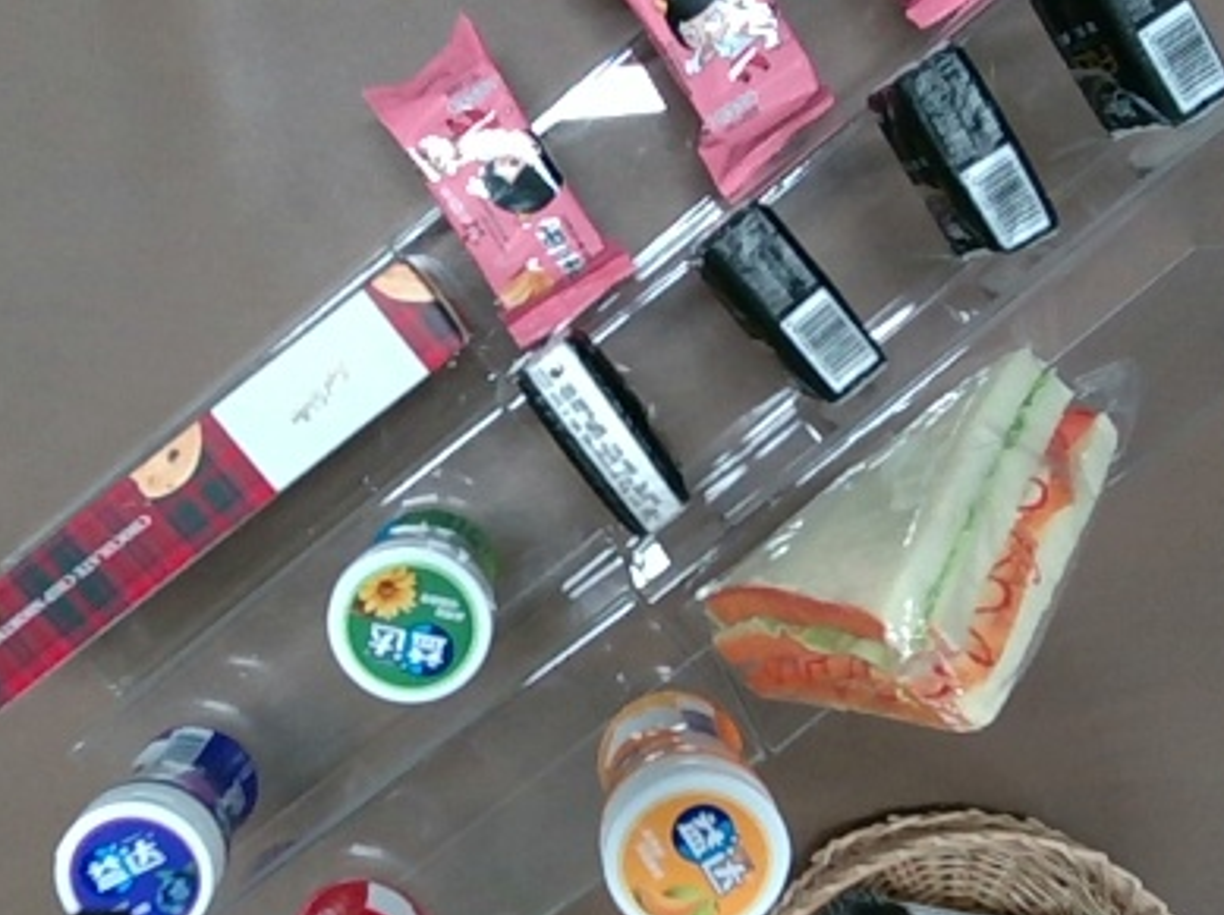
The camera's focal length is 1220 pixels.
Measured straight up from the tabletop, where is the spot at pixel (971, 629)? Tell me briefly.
Its height is 236 millimeters.
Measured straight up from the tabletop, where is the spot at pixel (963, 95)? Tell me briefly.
Its height is 141 millimeters.
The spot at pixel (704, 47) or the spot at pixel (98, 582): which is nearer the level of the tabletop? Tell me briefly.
The spot at pixel (704, 47) is lower.
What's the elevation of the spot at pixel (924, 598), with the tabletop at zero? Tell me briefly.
Its height is 243 millimeters.
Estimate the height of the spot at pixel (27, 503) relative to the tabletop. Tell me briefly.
It's 0 millimeters up.
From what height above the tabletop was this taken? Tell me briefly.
It's 561 millimeters up.
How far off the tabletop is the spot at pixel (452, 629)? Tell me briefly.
It's 168 millimeters up.
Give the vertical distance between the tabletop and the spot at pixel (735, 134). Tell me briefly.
It's 62 millimeters up.
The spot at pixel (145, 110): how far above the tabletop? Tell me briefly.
Its height is 0 millimeters.
